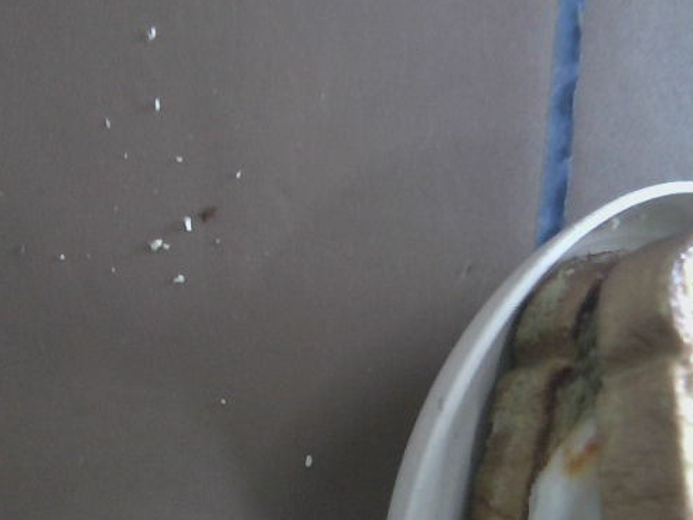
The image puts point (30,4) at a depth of 17 centimetres.
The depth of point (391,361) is 20 centimetres.
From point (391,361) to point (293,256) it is 4 centimetres.
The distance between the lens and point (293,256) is 19 centimetres.
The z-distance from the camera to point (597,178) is 22 centimetres.
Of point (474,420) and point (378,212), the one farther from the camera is point (378,212).
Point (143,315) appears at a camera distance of 18 centimetres.
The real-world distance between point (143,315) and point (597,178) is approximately 15 centimetres.
